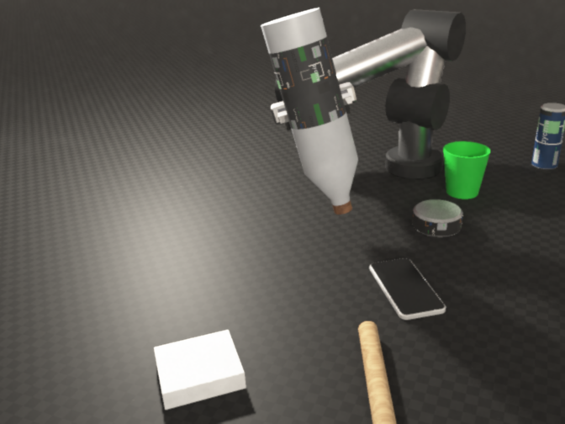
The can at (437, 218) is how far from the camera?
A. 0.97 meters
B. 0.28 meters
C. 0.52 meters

A. 0.97 meters

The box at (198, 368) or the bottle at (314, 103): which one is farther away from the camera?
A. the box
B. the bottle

B. the bottle

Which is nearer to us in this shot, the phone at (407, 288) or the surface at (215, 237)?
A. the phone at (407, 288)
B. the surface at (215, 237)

A. the phone at (407, 288)

